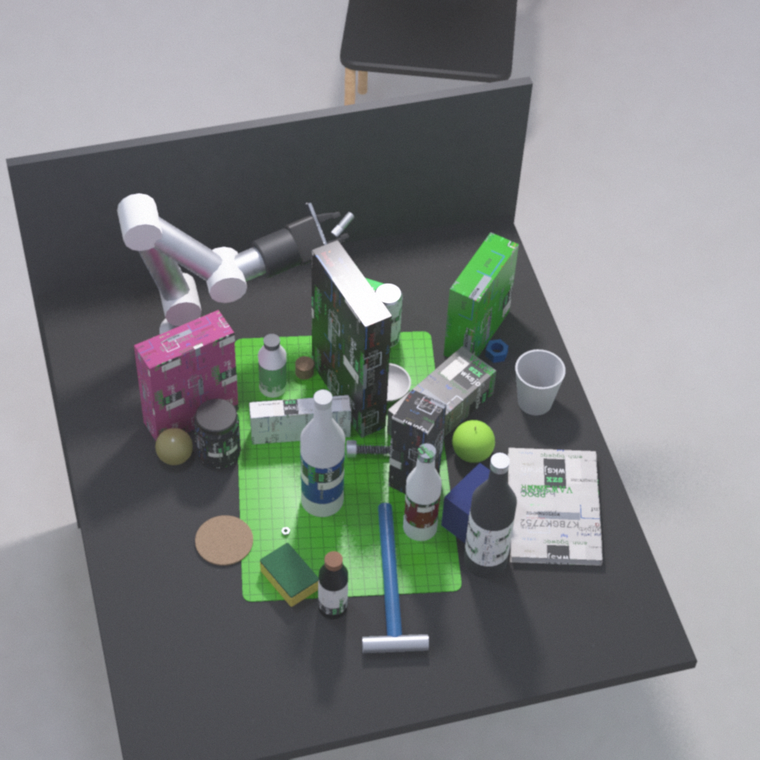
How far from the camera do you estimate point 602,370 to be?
171.20 inches

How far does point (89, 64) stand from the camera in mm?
4990

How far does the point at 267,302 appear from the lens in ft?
11.039

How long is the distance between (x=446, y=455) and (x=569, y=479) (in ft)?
0.753

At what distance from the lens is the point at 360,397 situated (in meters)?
3.080

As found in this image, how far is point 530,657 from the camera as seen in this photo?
290.0cm

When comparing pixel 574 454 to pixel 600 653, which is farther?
pixel 574 454

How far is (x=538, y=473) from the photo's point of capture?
3.110m

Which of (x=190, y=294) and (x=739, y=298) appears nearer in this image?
(x=190, y=294)

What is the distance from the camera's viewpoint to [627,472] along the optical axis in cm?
415.7

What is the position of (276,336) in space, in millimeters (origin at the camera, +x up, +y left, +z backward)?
(80, 189, -3133)

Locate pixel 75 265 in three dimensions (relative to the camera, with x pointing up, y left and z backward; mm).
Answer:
(221, 588, -3319)

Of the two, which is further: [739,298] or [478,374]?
[739,298]

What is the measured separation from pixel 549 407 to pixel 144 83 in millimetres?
2194

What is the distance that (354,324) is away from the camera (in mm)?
2961

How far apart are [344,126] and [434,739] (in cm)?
135.6

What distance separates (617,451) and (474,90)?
1.264 m
